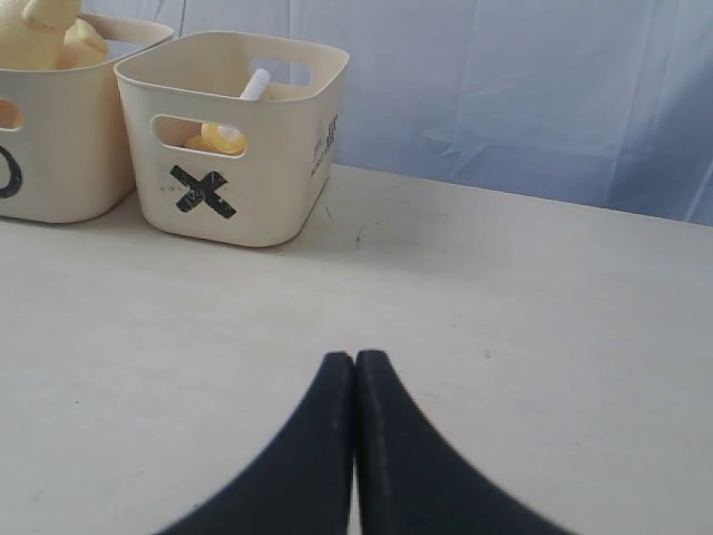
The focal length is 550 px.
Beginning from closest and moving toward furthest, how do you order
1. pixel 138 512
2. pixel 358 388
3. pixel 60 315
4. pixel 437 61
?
pixel 358 388
pixel 138 512
pixel 60 315
pixel 437 61

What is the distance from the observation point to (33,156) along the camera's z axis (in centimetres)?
46.6

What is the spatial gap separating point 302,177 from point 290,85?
232 millimetres

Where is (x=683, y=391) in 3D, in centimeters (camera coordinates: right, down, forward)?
(23.6, 10.5, 39.7)

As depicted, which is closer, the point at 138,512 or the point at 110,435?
the point at 138,512

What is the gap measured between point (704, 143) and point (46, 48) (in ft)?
2.467

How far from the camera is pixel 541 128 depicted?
746mm

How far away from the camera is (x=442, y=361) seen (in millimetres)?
401

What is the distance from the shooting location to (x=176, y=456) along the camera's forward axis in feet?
1.023

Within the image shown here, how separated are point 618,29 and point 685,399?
1.533 ft

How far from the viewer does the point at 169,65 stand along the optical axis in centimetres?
55.3

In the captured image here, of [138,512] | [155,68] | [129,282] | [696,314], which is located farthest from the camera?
[155,68]

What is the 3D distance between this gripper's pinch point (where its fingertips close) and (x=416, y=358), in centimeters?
28.8

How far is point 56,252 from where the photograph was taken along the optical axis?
470mm

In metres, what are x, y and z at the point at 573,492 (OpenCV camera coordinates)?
(0.125, 0.141, 0.317)

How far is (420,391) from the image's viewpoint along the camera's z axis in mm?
373

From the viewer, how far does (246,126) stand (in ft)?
1.413

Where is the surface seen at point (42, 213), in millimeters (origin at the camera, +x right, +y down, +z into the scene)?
(-280, -29, 499)

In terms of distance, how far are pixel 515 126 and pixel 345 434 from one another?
72.9cm

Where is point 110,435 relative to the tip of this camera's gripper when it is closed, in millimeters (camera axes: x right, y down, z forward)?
(-140, 78, 199)

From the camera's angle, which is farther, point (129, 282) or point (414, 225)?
point (414, 225)

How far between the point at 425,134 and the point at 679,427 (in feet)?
1.704

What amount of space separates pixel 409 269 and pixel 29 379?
0.998 feet

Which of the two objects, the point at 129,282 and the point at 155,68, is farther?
the point at 155,68

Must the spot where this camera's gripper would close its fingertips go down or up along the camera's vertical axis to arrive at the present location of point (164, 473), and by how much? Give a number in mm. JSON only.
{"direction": "down", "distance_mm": 92}

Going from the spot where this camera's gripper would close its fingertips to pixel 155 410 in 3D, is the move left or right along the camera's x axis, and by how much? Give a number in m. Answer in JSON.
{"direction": "left", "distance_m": 0.121}

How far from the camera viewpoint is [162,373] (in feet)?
1.191
